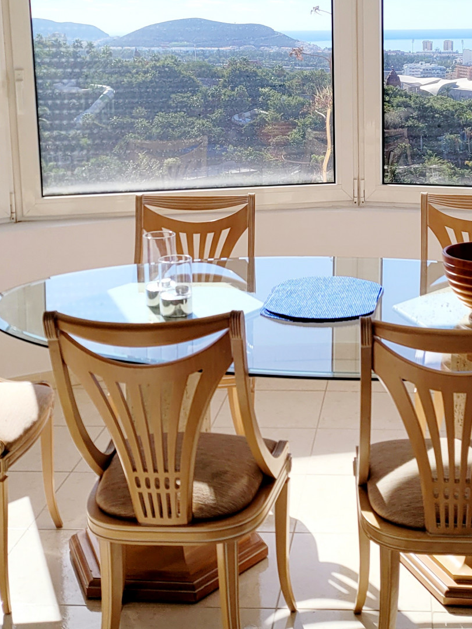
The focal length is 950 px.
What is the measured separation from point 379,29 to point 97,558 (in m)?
2.67

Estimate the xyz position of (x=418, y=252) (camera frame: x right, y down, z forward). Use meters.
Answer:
(0.85, -0.29, 4.39)

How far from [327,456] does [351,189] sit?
146 centimetres

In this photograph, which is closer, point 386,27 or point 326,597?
point 326,597

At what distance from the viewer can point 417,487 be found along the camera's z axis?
229 centimetres

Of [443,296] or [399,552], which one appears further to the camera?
[443,296]

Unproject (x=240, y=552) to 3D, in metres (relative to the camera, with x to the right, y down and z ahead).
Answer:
(0.02, 0.68, 2.90)

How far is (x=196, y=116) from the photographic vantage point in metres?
4.46

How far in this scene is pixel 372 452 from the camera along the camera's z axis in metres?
2.49

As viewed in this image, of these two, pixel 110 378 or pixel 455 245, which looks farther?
pixel 455 245

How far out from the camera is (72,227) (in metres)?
4.27

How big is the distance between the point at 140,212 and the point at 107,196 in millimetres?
828

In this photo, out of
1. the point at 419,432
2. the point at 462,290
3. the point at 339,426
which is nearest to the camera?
the point at 419,432

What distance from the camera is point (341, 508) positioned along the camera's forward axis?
324 cm

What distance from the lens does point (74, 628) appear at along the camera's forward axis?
272cm

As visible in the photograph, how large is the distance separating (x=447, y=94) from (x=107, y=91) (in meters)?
1.58

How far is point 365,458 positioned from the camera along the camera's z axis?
228 centimetres

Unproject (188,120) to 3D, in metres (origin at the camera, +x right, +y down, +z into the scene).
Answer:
(-0.22, -0.91, 4.46)

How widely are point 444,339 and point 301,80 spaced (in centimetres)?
280

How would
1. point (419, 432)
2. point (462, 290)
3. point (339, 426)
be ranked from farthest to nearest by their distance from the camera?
point (339, 426) → point (462, 290) → point (419, 432)

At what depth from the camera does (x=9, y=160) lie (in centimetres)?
430

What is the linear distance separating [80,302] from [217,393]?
1329 millimetres

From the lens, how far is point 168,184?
4.52 metres
